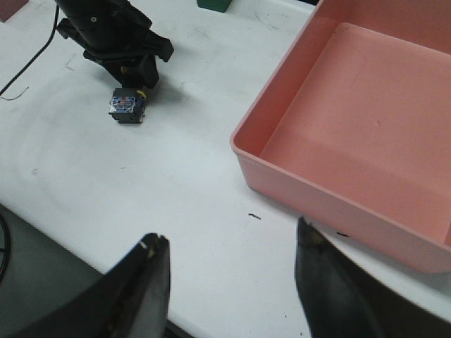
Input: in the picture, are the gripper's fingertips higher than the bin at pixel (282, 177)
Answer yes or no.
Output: no
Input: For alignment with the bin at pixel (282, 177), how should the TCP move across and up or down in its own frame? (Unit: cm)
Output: 5.0 cm to the right and 5.6 cm down
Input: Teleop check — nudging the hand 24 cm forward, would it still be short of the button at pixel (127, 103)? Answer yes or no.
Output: yes
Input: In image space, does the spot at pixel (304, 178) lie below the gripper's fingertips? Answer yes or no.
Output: no
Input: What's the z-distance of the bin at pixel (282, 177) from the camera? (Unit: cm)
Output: 32.1 cm
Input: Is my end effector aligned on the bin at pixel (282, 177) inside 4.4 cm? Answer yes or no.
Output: no
